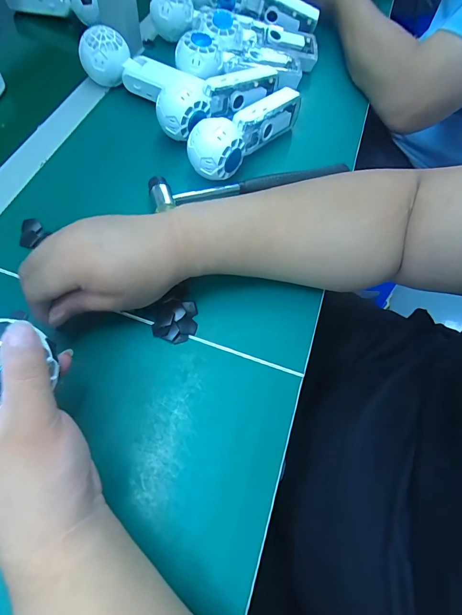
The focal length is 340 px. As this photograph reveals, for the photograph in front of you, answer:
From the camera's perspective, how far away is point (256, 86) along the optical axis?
1.455ft

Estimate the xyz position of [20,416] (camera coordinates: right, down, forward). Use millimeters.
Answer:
(-106, 55, 173)

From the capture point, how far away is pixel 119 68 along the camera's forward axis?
45.0 cm

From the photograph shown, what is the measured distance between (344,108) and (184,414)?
0.493 metres

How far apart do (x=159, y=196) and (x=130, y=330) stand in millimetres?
150

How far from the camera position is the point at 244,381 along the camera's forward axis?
12.18 inches

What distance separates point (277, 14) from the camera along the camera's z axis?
0.536 meters

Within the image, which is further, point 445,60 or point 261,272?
point 445,60

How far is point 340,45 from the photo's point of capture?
0.527 m

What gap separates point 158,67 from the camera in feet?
1.462

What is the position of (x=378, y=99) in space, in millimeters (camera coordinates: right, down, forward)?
(202, -287, 473)

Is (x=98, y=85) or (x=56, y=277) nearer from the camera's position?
(x=56, y=277)

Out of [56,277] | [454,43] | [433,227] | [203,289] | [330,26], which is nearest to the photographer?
[56,277]

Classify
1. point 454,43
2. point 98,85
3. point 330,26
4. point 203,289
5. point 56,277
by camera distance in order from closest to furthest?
1. point 56,277
2. point 203,289
3. point 454,43
4. point 98,85
5. point 330,26

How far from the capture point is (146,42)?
0.531 m

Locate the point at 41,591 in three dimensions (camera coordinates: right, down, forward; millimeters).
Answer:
(-90, 136, 164)

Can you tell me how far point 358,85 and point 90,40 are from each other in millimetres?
372

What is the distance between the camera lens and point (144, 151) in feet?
1.868

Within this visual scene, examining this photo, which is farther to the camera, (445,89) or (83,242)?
(445,89)

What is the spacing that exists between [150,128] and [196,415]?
44.9 centimetres

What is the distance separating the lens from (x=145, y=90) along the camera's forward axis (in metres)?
0.447

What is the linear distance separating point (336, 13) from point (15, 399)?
0.672 m

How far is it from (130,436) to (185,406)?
0.164ft
